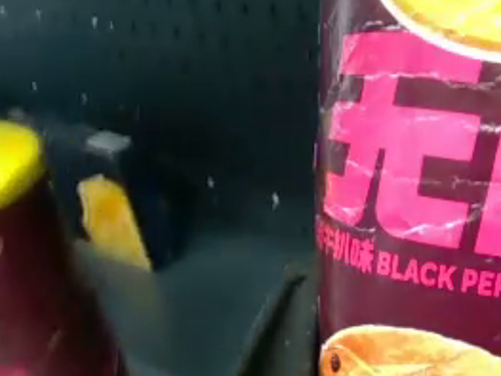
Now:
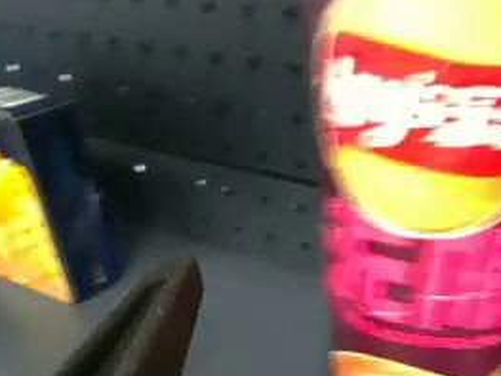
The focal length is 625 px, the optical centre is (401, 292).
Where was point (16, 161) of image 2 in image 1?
[114, 182]
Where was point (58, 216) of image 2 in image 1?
[142, 216]
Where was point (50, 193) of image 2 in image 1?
[137, 202]
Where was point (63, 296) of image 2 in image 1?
[145, 266]
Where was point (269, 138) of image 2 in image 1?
[277, 158]
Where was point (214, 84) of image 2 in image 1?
[239, 122]
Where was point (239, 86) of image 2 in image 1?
[255, 124]
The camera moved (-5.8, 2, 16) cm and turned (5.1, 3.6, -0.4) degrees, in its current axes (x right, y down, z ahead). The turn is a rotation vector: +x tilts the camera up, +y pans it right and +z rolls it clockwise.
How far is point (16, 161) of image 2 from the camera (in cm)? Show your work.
Same point in image 1: (114, 182)
Lens distortion: small
Corrected for the turn = (114, 182) rotated by (-5.1, -3.6, 0.4) degrees = (69, 234)
Disparity in y = 234 - 161 = 73 px
Pixels from centre = 234 - 292 = -58 px
Depth = (focal length × move down - pixels from centre × move ahead) / disparity = (625 × 2 - (-58) × 16) / 73 = (1250 - (-928)) / 73 = 2178 / 73 = 29.8 cm
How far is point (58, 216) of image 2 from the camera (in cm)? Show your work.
Same point in image 1: (142, 216)
Lens distortion: small
Corrected for the turn = (142, 216) rotated by (-5.1, -3.6, 0.4) degrees = (97, 269)
Disparity in y = 269 - 216 = 53 px
Pixels from centre = 269 - 292 = -23 px
Depth = (focal length × move down - pixels from centre × move ahead) / disparity = (625 × 2 - (-23) × 16) / 53 = (1250 - (-368)) / 53 = 1618 / 53 = 30.5 cm
